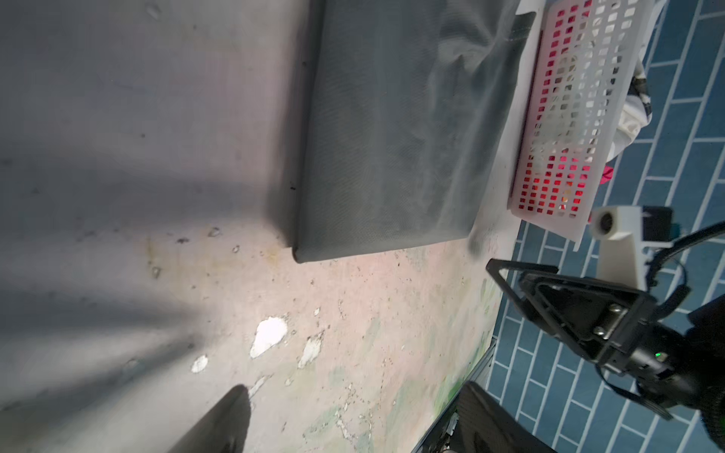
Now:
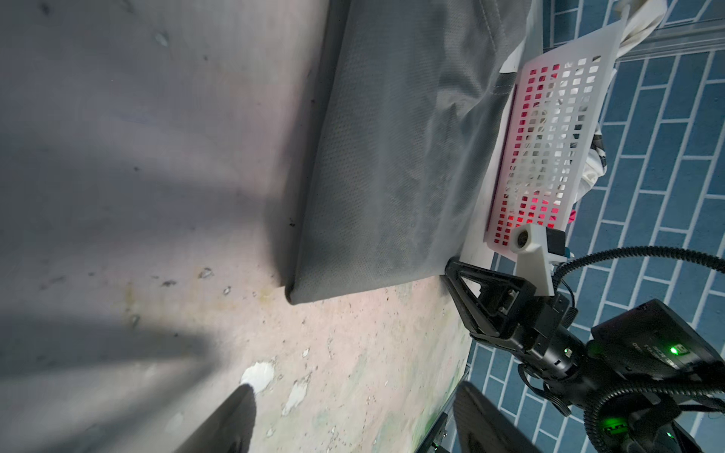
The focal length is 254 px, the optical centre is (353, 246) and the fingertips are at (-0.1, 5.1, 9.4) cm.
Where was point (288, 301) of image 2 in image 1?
[295, 261]
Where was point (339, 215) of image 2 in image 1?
[336, 175]
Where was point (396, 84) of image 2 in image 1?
[389, 37]
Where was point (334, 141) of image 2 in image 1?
[326, 100]
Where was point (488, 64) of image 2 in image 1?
[496, 6]
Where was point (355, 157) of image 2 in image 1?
[348, 115]
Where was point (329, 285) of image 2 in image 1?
[332, 245]
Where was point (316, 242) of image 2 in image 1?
[314, 203]
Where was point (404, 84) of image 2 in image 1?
[398, 37]
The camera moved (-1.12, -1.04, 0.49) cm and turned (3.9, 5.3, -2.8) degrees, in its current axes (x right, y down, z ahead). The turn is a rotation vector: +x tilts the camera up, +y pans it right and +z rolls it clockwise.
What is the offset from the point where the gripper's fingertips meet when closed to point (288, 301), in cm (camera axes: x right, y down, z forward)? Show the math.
Match in image 1: (295, 261)
Lens distortion: small, but non-square pixels can throw off triangulation
Estimated depth ~ 12.4 cm
Right of the camera ~ -3.2 cm
Down from the camera ~ 2.5 cm
Offset = (right, down, depth) - fingertips = (-3.2, 2.5, 12.4) - (-0.1, 5.1, 9.4) = (-3.1, -2.6, 3.0) cm
Between the fingers? no
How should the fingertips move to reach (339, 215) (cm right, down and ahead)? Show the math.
Match in image 1: (336, 175)
Lens distortion: small, but non-square pixels can throw off triangulation
Estimated depth ~ 11.5 cm
Right of the camera = (x - centre x) * depth / focal length = (339 - 353) * 11.5 / 254 = -0.6 cm
Down from the camera = (y - centre y) * depth / focal length = (215 - 246) * 11.5 / 254 = -1.4 cm
Offset = (right, down, depth) - fingertips = (-0.6, -1.4, 11.5) - (-0.1, 5.1, 9.4) = (-0.5, -6.5, 2.1) cm
Between the fingers? no
